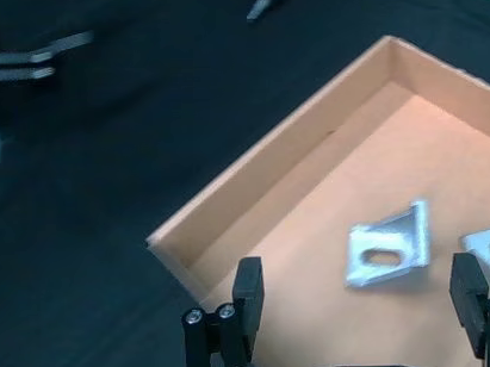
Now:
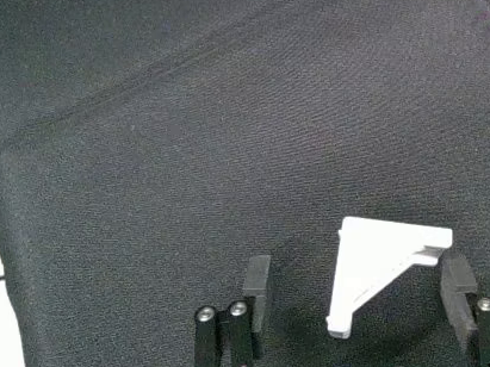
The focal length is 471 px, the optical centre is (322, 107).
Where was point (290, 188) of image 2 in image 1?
out of view
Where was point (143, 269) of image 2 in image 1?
out of view
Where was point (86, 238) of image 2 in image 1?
out of view
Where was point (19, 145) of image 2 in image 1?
out of view
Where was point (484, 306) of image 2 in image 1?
on the gripper
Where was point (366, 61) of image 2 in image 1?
out of view
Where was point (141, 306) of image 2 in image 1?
out of view
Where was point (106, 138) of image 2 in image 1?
out of view
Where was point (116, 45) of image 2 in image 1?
out of view
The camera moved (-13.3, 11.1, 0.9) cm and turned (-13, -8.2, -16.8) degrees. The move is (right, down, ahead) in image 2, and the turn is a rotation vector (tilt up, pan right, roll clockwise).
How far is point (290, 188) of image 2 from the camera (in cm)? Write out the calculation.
Same point in image 1: out of view, so can't triangulate
Depth ~ 21.3 cm
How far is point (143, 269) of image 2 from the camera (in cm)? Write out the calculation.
Same point in image 1: out of view, so can't triangulate
Depth ~ 19.8 cm
